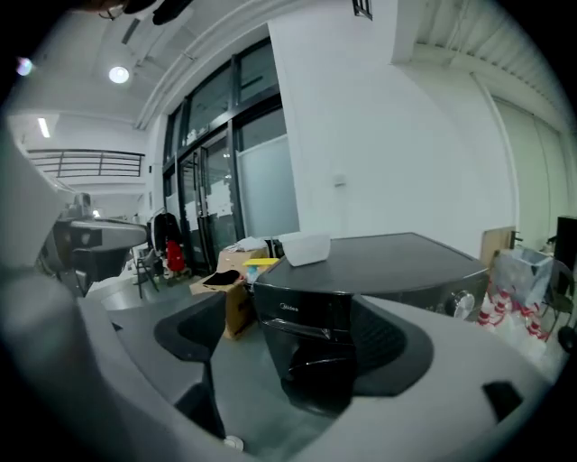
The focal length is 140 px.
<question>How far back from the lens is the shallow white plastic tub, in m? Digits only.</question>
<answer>0.41</answer>
